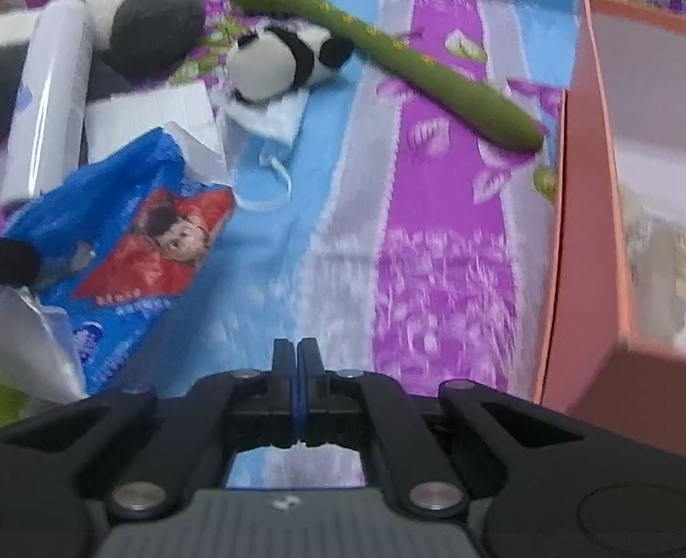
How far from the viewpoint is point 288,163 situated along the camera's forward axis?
35.2 cm

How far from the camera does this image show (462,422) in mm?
89

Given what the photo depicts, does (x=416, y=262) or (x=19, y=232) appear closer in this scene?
(x=19, y=232)

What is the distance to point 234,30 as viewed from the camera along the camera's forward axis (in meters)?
0.486

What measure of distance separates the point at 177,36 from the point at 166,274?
31.7cm

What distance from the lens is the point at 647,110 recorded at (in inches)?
13.11

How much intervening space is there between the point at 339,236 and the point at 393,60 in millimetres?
203

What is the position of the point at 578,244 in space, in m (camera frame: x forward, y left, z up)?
(0.204, -0.103, 0.013)

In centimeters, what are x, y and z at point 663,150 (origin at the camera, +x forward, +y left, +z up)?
(34.9, -26.9, 9.7)

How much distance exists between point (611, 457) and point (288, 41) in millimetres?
402

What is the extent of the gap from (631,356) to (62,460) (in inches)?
4.98

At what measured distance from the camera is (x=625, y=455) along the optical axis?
0.069 metres

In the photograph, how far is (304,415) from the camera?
103mm

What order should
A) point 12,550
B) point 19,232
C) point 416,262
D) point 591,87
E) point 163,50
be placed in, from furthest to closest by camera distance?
1. point 163,50
2. point 416,262
3. point 591,87
4. point 19,232
5. point 12,550

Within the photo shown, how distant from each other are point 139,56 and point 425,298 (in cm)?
34.7

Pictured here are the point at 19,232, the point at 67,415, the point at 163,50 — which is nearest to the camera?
the point at 67,415

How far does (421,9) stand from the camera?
49.7 centimetres

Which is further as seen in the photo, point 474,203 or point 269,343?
point 474,203

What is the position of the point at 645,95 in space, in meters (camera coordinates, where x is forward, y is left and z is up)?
(0.325, -0.241, 0.135)

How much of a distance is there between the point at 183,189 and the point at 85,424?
178 millimetres

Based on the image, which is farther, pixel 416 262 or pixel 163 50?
pixel 163 50

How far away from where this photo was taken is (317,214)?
317 mm

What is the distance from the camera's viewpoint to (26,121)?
30.8 centimetres
